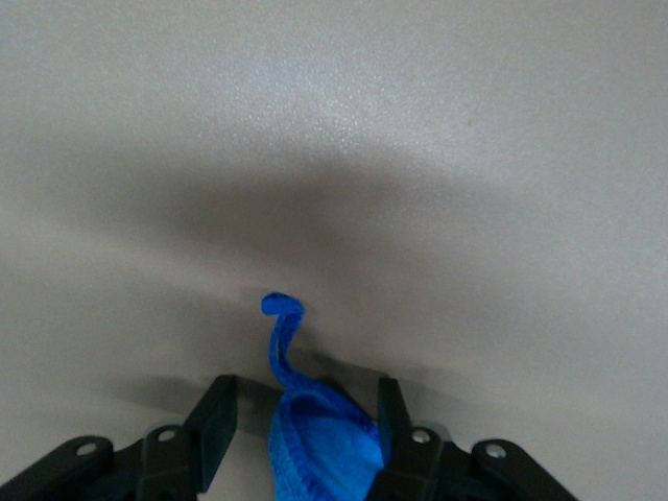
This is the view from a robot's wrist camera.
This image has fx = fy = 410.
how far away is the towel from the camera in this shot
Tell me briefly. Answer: 14 centimetres.
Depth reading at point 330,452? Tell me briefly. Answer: About 14 centimetres.
